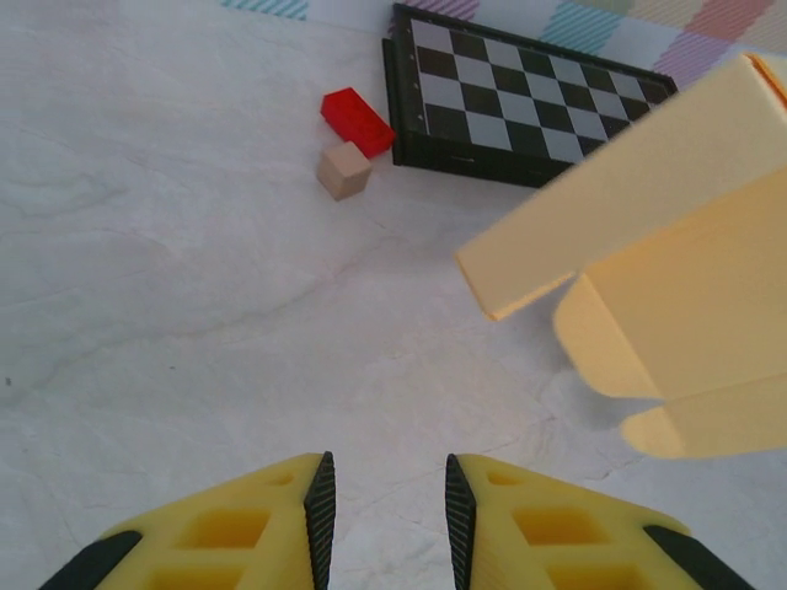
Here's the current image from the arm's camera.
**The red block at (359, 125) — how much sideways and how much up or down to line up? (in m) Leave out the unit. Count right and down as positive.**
(-0.023, -0.023)

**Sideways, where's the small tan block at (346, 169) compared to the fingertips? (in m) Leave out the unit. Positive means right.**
-0.031

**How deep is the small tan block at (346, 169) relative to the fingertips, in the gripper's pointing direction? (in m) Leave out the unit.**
0.312

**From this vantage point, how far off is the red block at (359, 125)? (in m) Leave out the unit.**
0.413

